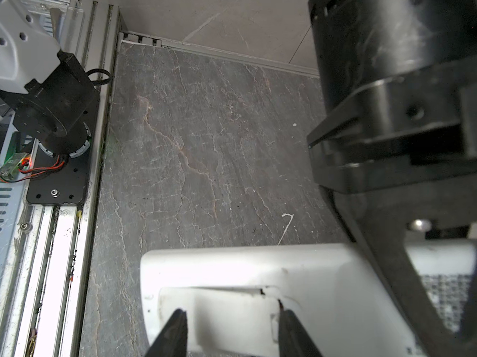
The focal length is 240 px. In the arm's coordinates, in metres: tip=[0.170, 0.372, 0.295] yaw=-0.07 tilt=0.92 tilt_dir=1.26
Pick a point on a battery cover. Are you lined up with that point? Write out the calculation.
Battery cover: at (227, 310)
Spot straight below the gripper: (217, 316)
Gap right in the image ≈ 0.004 m
Gap up in the image ≈ 0.003 m
Image right, in the arm's axes = (cos(yaw), sin(yaw)) = (cos(-0.07), sin(-0.07)) = (0.998, -0.070)
Image up, in the arm's axes = (-sin(yaw), cos(yaw)) = (0.070, 0.998)
Move = gap right · image right + gap up · image up = 0.004 · (0.998, -0.070) + 0.003 · (0.070, 0.998) = (0.004, 0.003) m
Goal = tip + move = (0.170, 0.372) + (0.004, 0.003) = (0.174, 0.375) m
Length of the move = √(0.004² + 0.003²) = 0.005 m
Lined up (within 0.02 m)? 0.005 < 0.02, so yes
